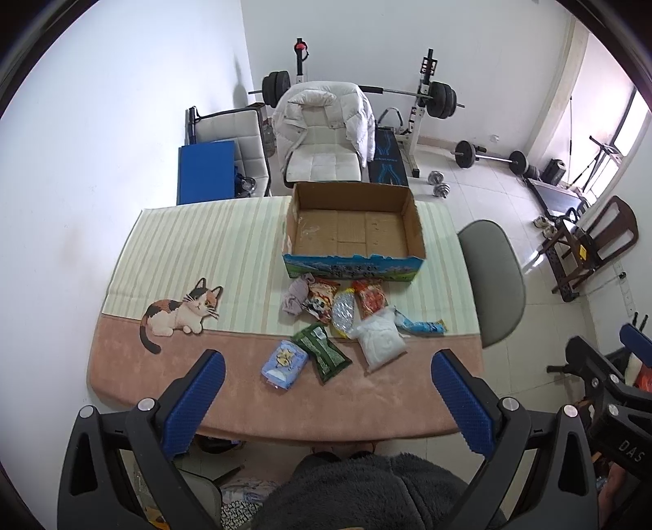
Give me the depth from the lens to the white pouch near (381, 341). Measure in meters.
0.516 m
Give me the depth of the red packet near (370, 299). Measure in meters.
0.590 m
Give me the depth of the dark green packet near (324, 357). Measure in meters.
0.519 m
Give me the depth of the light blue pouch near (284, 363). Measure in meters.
0.518 m
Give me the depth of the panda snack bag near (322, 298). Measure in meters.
0.595 m
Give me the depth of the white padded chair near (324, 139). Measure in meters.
1.418 m
